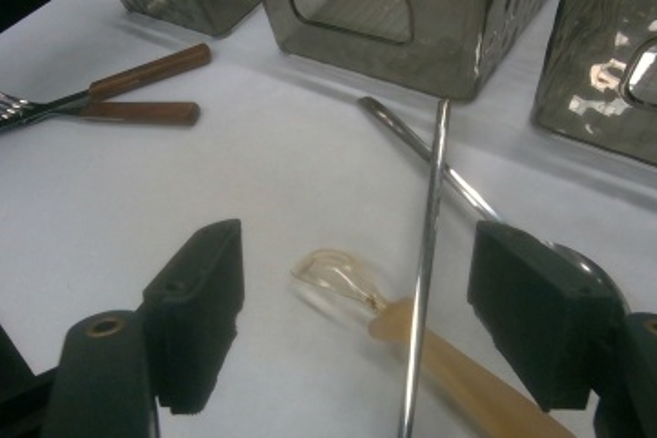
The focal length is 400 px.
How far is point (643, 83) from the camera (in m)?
0.15
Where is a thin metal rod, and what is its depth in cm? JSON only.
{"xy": [442, 110], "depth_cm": 22.3}
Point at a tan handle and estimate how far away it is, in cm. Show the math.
Pixel: (190, 59)
Endpoints: (89, 93), (208, 52)
Span in the image = sqrt((208 - 89)^2 + (93 - 52)^2) = 126 px
True span ≈ 9.8 cm
Depth = focal length * true span / span in the image = 400 * 9.8 / 126 = 31.1 cm
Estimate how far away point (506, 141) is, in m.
0.20
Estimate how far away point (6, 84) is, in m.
0.35
